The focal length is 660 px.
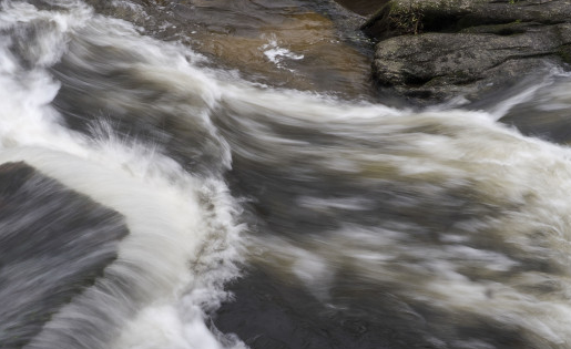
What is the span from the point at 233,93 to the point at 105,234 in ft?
8.13

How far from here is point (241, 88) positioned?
19.6 ft

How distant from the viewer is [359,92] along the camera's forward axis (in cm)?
610

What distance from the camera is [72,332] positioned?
10.2ft

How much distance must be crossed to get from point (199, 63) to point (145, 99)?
3.29 ft

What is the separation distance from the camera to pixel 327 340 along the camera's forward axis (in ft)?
11.0

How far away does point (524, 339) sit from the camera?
11.2ft

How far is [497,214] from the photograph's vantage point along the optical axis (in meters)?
4.30

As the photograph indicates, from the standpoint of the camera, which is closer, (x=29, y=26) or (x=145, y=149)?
(x=145, y=149)

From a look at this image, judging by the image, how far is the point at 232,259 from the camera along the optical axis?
12.4 ft

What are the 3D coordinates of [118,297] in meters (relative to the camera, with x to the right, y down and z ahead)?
(-0.85, 0.62, 3.36)

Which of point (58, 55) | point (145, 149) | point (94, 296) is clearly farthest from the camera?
point (58, 55)

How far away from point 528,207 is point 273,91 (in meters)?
2.55

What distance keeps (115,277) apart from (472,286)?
1976 millimetres

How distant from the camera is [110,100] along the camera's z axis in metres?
5.38

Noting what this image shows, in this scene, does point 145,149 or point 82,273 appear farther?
point 145,149

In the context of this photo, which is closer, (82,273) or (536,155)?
(82,273)

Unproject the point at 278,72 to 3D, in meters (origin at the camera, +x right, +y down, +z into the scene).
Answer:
(-0.06, -0.98, 6.26)

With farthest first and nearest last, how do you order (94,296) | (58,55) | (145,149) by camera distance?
(58,55) → (145,149) → (94,296)

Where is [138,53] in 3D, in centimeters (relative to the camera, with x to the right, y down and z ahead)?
(-142, -116, 625)

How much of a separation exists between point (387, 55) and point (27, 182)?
357 centimetres

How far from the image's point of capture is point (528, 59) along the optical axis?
605 cm

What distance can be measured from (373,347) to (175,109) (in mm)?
2750
